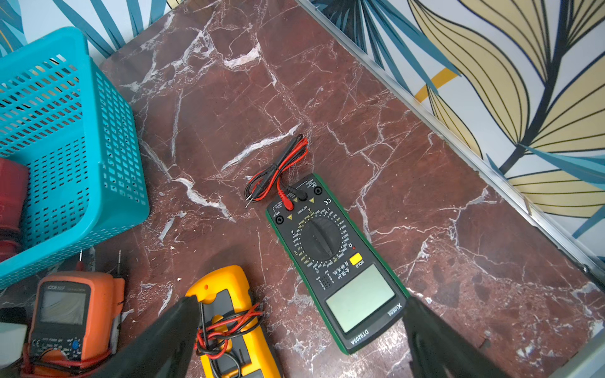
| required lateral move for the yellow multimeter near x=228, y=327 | Left. |
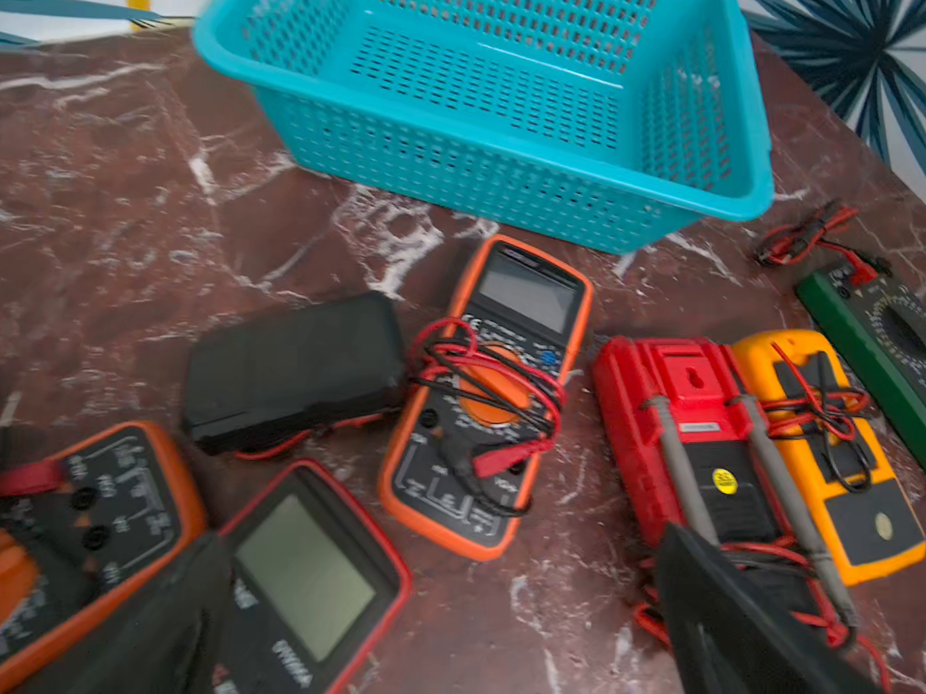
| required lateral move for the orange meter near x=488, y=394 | Right. |
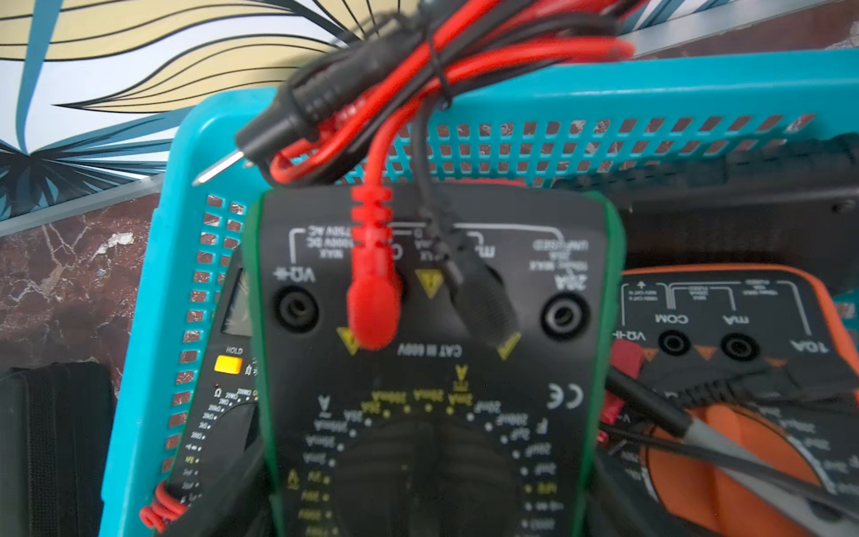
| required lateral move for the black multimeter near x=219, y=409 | Left. |
